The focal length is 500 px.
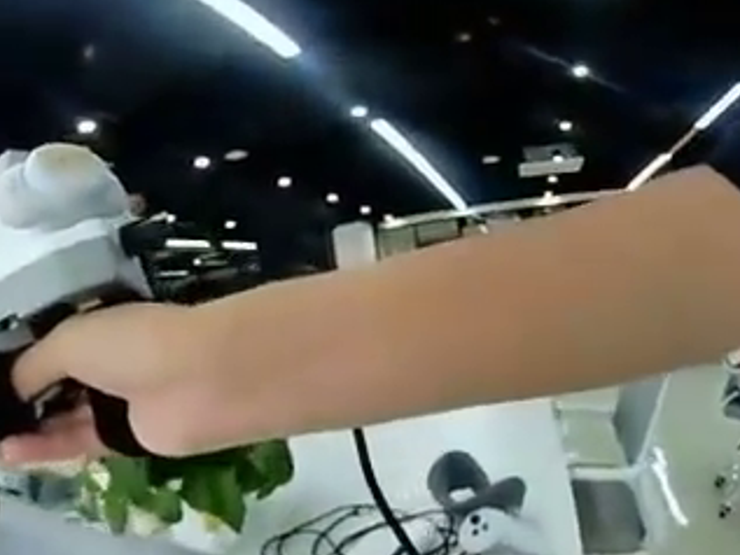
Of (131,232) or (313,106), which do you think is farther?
(313,106)

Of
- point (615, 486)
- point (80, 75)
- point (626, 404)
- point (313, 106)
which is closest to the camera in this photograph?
point (615, 486)

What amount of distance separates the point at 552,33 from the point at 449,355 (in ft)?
13.754

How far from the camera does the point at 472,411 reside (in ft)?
4.522

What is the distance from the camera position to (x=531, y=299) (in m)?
0.140

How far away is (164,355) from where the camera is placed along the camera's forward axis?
0.155 meters

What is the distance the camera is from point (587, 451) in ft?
3.978

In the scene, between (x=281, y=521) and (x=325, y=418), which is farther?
(x=281, y=521)

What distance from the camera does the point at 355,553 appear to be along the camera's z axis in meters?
0.621

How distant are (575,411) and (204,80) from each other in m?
3.181

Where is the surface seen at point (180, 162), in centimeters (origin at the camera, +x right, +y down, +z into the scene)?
(-165.9, -111.4, 422.6)

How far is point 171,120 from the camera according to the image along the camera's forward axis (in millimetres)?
3608

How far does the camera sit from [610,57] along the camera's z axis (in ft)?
12.210

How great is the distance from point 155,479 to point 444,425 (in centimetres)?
83.7

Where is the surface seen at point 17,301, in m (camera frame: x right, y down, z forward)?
(-0.138, 0.003, 0.162)

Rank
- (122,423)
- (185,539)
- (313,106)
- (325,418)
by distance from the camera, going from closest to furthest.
1. (325,418)
2. (122,423)
3. (185,539)
4. (313,106)

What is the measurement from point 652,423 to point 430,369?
1.093m

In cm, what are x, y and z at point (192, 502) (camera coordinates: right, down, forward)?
(-23.9, 30.4, 59.3)

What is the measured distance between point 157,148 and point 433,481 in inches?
155.44

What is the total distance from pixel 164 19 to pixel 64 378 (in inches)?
122.09

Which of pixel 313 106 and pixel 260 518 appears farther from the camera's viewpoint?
pixel 313 106

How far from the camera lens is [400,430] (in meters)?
1.262

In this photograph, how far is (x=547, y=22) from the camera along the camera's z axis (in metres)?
3.333
